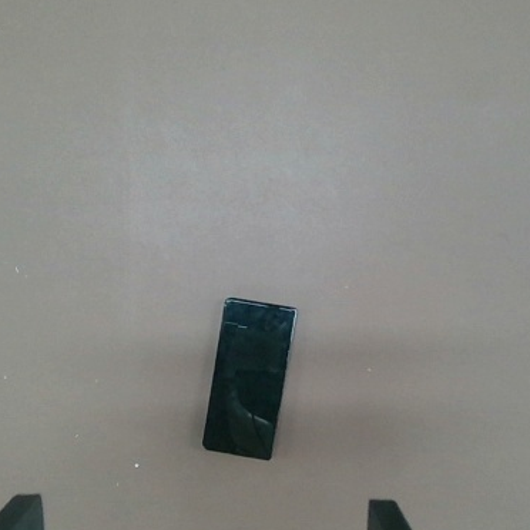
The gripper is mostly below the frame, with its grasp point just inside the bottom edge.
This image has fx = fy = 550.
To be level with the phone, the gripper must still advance 38 cm.
